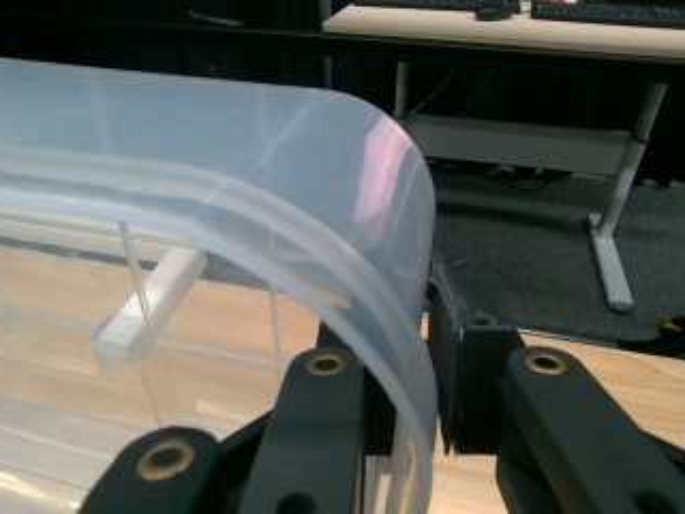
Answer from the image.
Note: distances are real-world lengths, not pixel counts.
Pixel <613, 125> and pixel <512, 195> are 0.48 meters apart.
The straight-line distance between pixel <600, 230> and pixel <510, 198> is 0.38 meters.
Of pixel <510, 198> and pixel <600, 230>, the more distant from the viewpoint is pixel <510, 198>.
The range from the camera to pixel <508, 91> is 1.75 meters.
